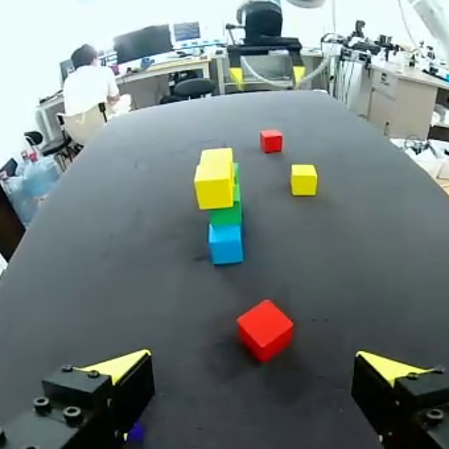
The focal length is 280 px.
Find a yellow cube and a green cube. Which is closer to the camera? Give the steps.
Yellow cube: at (214, 178), depth ≈ 22.4 cm
Green cube: at (219, 215), depth ≈ 26.3 cm
Depths: 22.4 < 26.3
Answer: yellow cube
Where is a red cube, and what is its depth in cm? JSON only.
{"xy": [267, 330], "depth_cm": 19.2}
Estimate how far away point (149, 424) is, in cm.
16.8
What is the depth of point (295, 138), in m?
0.491
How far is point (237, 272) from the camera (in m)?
0.269
